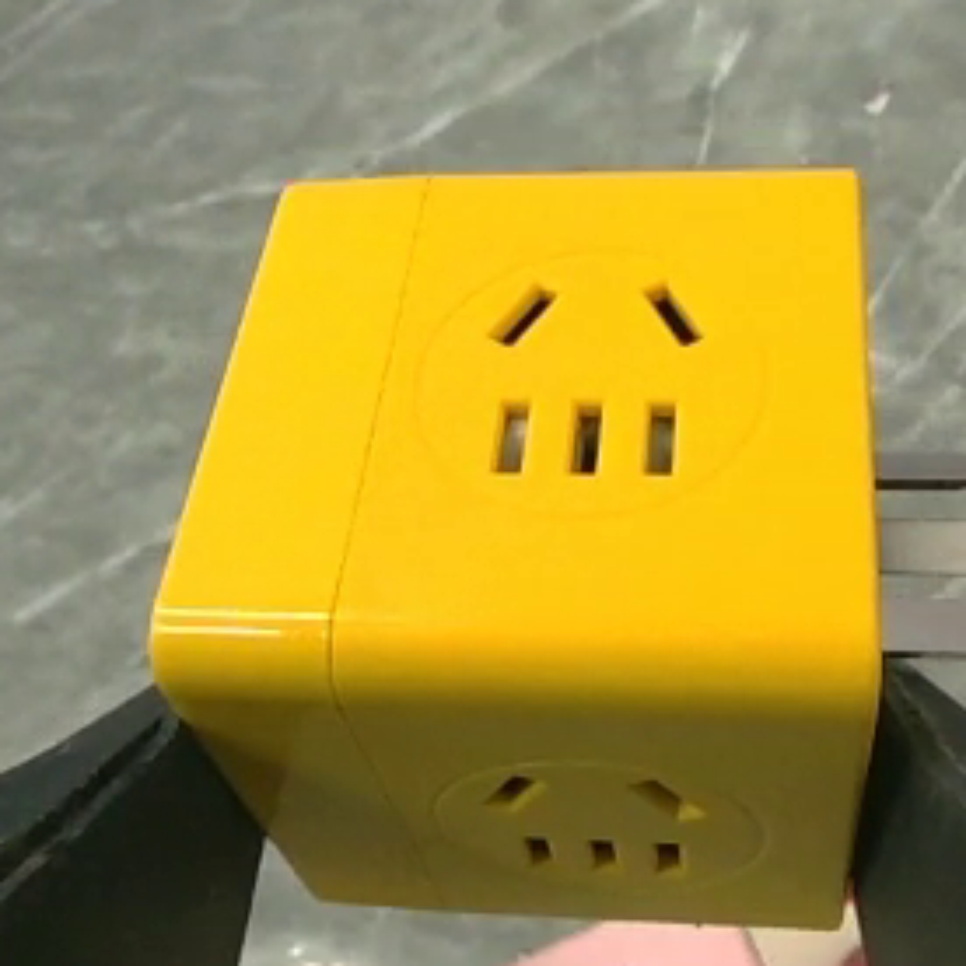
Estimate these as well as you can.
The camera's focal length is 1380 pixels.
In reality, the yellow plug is 2.3 inches wide.
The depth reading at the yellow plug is 4.2 inches.
